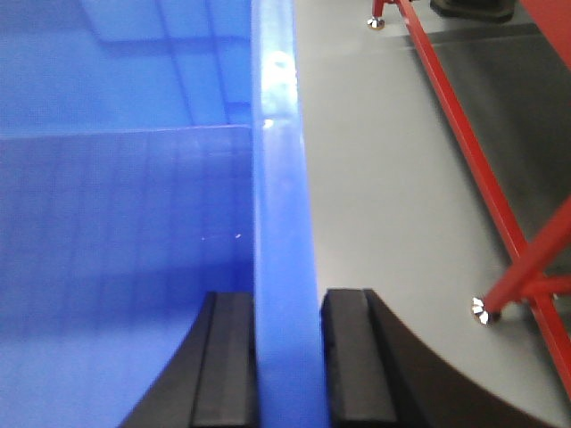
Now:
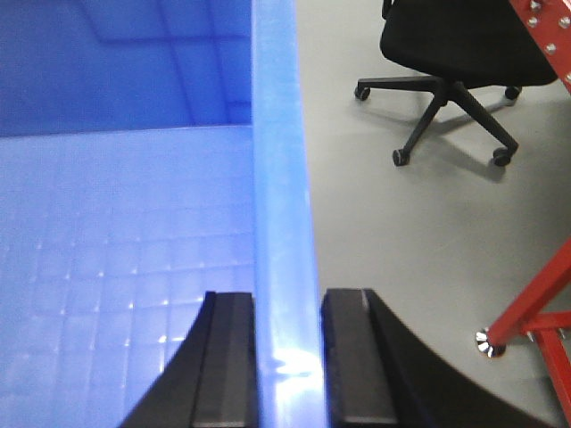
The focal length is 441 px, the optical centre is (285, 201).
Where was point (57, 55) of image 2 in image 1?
[56, 55]
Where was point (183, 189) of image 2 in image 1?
[182, 189]
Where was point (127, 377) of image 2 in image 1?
[126, 378]
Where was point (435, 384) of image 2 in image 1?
on the gripper
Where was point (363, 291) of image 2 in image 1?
on the gripper
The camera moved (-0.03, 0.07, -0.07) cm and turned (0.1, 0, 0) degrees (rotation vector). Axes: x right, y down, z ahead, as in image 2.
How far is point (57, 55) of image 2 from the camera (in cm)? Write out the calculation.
Match in image 1: (56, 55)
Lens distortion: small
Corrected for the turn = (56, 55) rotated by (-0.1, 0, 0) degrees = (56, 56)
Shift in x = 56 - 57 = -1 px, too small to triangulate
Depth: about 28.7 cm
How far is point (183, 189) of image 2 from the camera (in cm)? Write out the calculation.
Match in image 1: (182, 189)
Lens distortion: small
Corrected for the turn = (182, 189) rotated by (-0.1, 0, 0) degrees = (182, 190)
Shift in x = 182 - 183 = -1 px, too small to triangulate
Depth: about 30.0 cm
